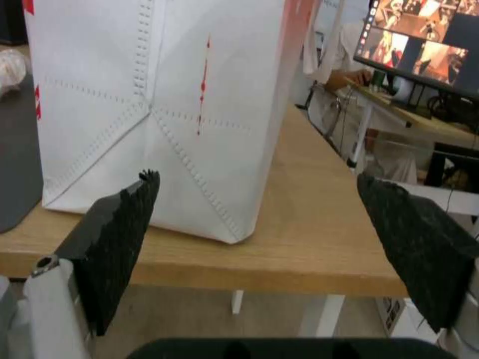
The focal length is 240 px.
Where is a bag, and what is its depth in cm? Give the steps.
Position in the image: (170, 88)
Edges: (38, 121), (281, 121)
Apparent size = 281 − 38 = 243 px
Actual size ≈ 21.8 cm
Depth = focal length × actual size ÷ apparent size = 240 × 21.8 ÷ 243 = 21.5 cm
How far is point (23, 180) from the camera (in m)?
0.265
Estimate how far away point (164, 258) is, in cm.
22.8
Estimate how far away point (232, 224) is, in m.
0.242
